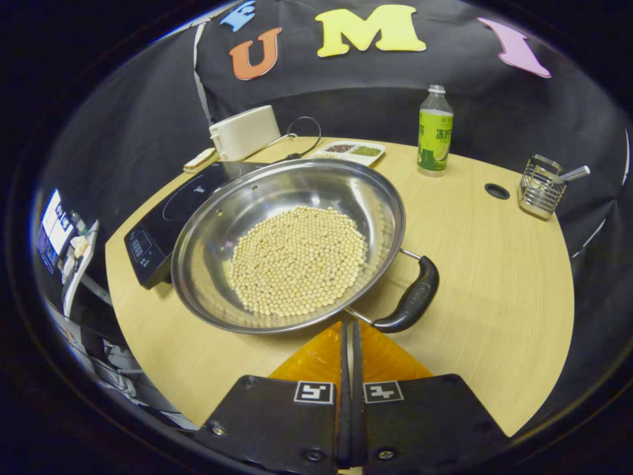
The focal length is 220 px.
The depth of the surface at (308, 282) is 22.9 centimeters.
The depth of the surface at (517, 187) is 28.0 centimeters.
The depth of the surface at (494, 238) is 22.6 centimeters.
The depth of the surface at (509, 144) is 35.0 centimeters.
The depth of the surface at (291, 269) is 24.5 centimeters.
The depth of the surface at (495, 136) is 36.5 centimeters.
